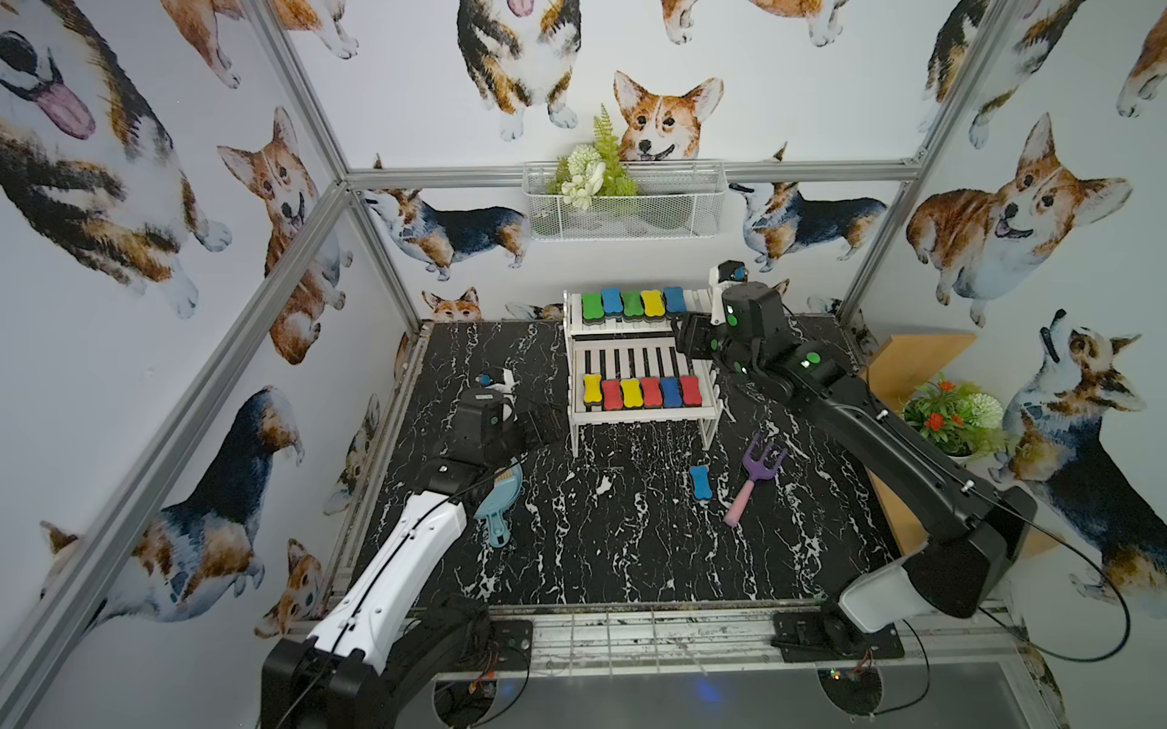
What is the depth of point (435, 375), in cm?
113.8
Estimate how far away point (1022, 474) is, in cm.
75.4
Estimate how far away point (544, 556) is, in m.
0.849
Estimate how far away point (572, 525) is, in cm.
88.7
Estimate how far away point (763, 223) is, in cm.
106.7
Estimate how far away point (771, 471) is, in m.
0.961
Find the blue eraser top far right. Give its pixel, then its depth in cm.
(702, 489), 92.0 cm
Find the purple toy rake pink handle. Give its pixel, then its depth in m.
(765, 466), 0.959 m
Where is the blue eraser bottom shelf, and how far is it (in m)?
(671, 397), 0.896 m
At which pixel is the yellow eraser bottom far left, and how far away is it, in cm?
(592, 382), 92.3 cm
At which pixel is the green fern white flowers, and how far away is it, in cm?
(585, 169), 81.5 cm
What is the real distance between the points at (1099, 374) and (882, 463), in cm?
43.8
